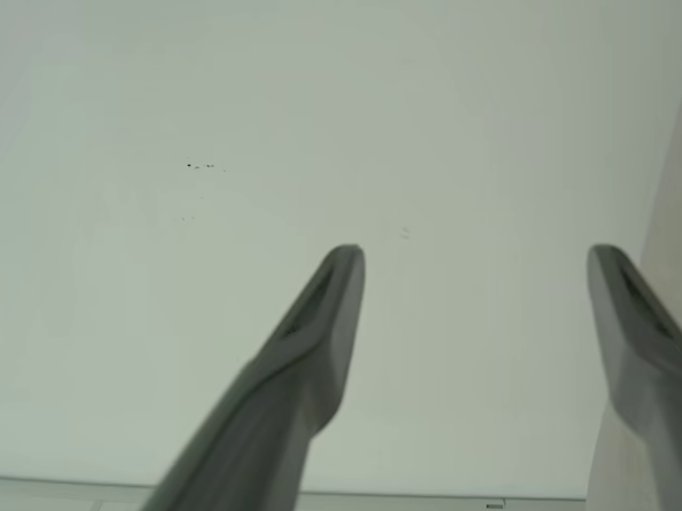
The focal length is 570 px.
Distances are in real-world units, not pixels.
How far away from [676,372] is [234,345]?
92.6 cm

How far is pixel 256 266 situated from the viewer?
847 millimetres

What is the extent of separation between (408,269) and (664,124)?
0.386 m

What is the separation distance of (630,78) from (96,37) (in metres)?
0.599

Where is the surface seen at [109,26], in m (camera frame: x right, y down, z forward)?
(-0.253, -0.256, 0.674)

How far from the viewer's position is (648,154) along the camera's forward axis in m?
0.597

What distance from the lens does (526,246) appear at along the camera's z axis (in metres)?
0.720

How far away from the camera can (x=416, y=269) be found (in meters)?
0.785

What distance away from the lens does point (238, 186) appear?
76.7 centimetres

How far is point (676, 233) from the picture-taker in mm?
352

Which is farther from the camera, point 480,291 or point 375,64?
point 480,291

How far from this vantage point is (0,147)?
2.661 feet

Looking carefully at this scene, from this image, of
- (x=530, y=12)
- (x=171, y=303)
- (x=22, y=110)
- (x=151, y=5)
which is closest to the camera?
(x=530, y=12)

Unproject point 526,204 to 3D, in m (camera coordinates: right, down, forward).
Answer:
(0.233, -0.065, 0.679)

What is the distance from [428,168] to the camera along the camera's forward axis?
68.2cm

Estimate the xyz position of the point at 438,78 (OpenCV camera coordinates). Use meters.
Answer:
(0.107, -0.198, 0.607)

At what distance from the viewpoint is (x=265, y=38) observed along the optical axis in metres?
0.635

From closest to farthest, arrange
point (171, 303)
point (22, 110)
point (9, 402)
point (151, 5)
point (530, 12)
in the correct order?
point (530, 12) → point (151, 5) → point (22, 110) → point (171, 303) → point (9, 402)

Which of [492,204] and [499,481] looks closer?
[492,204]

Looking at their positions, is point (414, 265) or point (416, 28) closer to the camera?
point (416, 28)

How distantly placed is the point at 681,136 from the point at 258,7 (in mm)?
455

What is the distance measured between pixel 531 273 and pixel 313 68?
39.0 centimetres

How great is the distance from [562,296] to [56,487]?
40.35 inches
